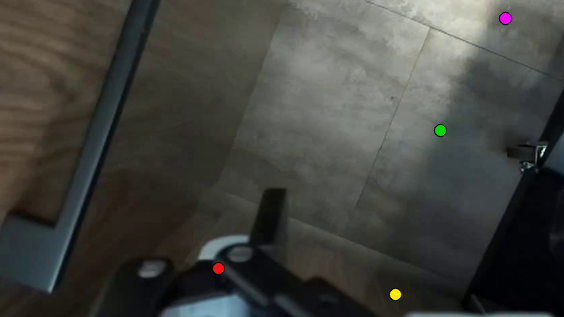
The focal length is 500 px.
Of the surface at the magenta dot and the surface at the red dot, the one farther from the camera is the surface at the magenta dot.
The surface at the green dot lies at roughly 97.2 centimeters from the camera.
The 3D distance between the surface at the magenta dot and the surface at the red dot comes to 97.6 centimeters.
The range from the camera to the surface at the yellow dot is 93.5 centimeters.
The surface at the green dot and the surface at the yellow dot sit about 33.3 centimeters from each other.
